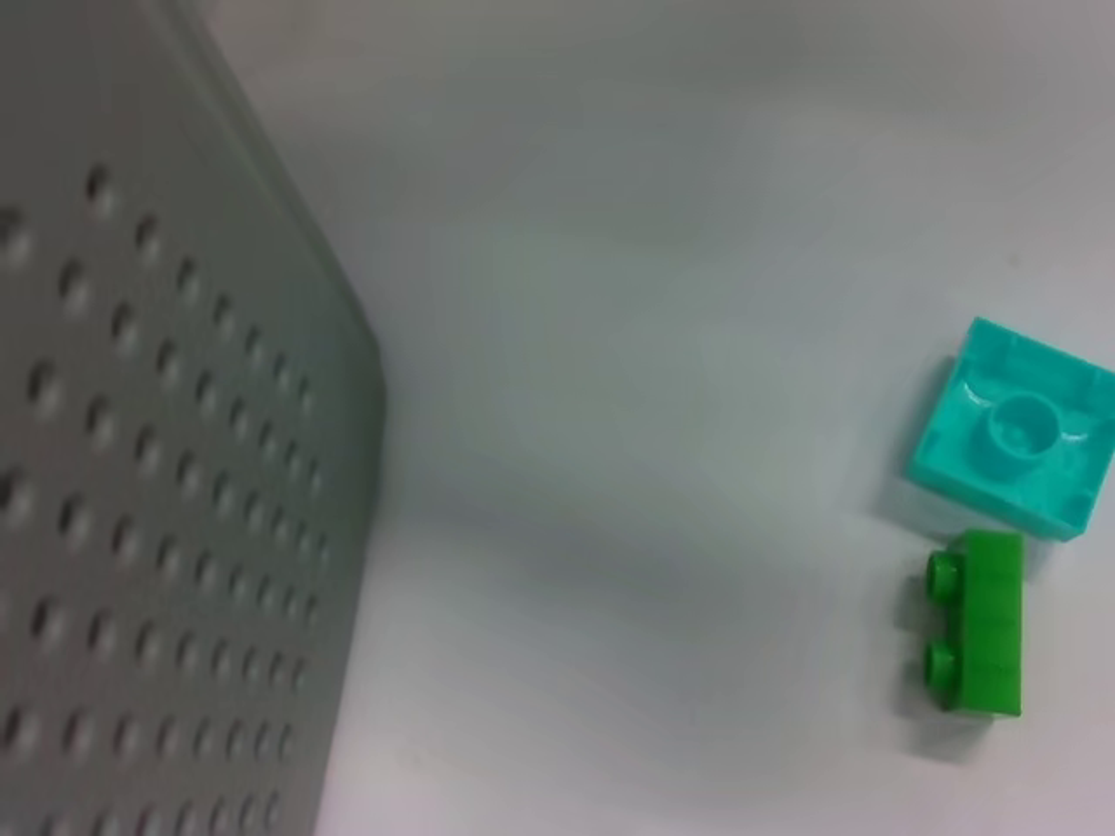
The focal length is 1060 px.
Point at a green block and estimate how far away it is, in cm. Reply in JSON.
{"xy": [973, 622], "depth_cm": 18.4}
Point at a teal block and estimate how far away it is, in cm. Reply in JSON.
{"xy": [1014, 431], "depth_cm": 19.9}
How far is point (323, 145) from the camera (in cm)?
24.3
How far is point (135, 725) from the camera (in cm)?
12.2
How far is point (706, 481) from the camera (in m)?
0.211
